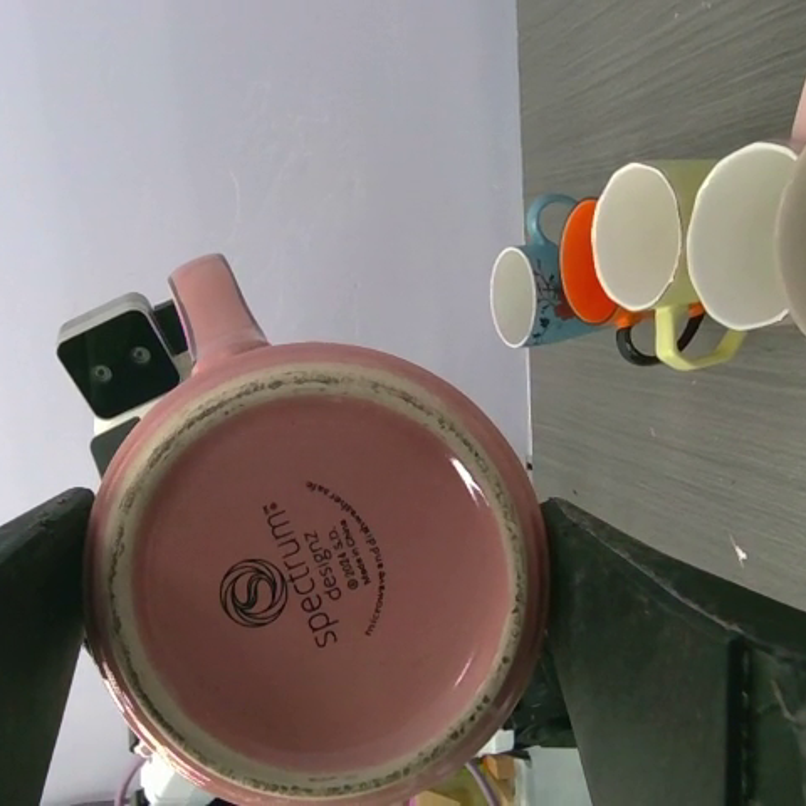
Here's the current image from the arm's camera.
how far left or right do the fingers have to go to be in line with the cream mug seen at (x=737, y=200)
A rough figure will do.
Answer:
19 cm to the right
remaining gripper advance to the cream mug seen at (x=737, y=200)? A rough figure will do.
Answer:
21 cm
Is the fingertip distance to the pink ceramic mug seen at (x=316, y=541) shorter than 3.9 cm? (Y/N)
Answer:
Y
